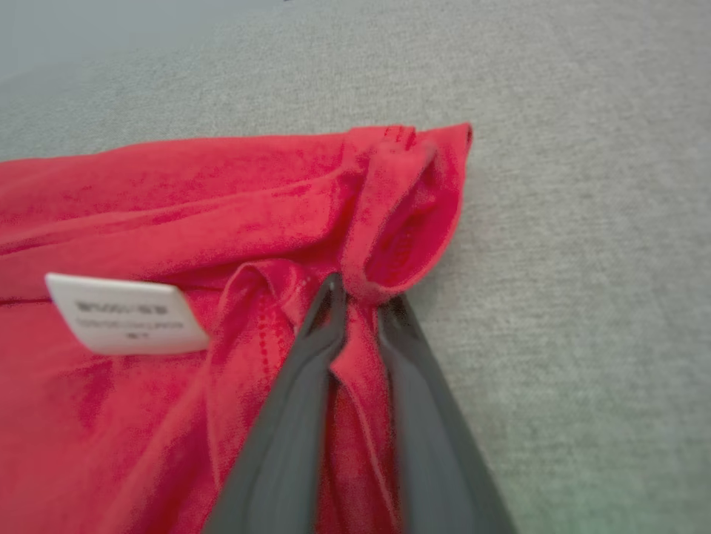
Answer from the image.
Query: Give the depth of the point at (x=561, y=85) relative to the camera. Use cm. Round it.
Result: roughly 13 cm
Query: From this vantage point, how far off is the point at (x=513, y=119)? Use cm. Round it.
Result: roughly 12 cm
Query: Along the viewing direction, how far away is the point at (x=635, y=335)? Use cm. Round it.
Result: roughly 8 cm
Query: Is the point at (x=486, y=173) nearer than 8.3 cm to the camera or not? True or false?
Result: false
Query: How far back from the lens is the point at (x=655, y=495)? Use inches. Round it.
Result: roughly 3 in
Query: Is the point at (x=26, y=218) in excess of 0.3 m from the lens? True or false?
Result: false
